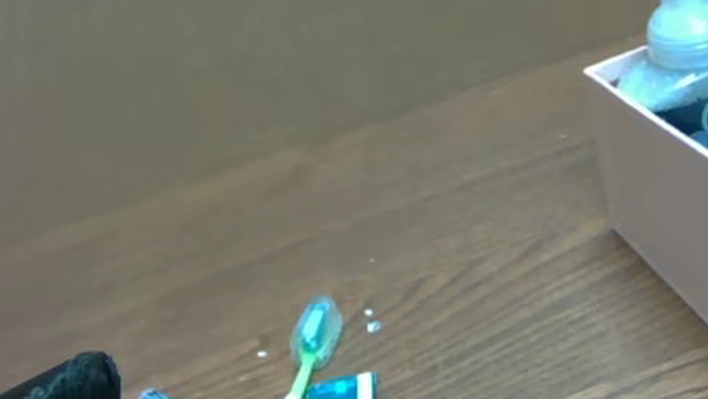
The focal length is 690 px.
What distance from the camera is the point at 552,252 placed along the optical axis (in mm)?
382

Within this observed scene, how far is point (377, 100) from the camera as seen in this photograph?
1.984 feet

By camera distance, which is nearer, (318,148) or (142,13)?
(142,13)

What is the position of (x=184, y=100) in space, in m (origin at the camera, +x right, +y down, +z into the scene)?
(-0.137, -0.083, 0.593)

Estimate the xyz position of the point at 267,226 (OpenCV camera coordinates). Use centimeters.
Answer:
(-6.1, 1.9, 51.9)

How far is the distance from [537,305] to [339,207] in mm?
193

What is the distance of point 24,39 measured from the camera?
22.03 inches

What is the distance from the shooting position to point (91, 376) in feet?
0.315

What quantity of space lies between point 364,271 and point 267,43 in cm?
23.6

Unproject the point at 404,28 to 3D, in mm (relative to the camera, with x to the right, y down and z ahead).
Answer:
(43, -145, 574)

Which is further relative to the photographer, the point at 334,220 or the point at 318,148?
the point at 318,148

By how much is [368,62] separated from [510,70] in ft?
0.418

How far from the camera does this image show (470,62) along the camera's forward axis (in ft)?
1.946

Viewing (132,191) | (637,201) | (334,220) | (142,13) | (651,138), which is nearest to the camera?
(651,138)

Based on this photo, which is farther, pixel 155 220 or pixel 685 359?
pixel 155 220

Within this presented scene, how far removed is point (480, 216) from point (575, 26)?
0.248m

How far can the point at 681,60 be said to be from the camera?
0.922ft

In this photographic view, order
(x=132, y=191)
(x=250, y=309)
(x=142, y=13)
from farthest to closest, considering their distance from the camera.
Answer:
(x=132, y=191), (x=142, y=13), (x=250, y=309)

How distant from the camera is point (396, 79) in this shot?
59.6cm

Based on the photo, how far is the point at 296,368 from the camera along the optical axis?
0.380 meters

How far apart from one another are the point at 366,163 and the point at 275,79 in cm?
11.2

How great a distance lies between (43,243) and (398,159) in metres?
0.312

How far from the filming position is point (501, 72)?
600 millimetres
